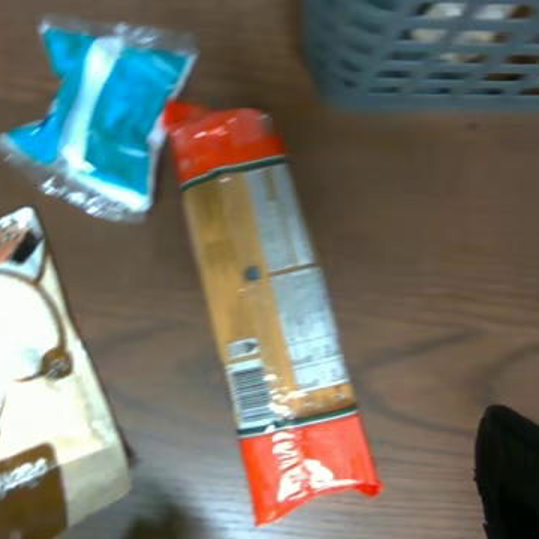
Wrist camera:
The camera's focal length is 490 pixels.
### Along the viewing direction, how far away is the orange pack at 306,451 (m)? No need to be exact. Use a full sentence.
The depth of the orange pack at 306,451 is 0.31 m.

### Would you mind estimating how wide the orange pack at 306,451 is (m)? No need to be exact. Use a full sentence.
The breadth of the orange pack at 306,451 is about 0.08 m.

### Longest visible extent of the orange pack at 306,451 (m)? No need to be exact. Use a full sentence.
The maximum extent of the orange pack at 306,451 is roughly 0.27 m.

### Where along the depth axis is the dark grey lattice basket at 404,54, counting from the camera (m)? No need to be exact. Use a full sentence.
Seen from the camera, the dark grey lattice basket at 404,54 lies at a depth of 0.29 m.

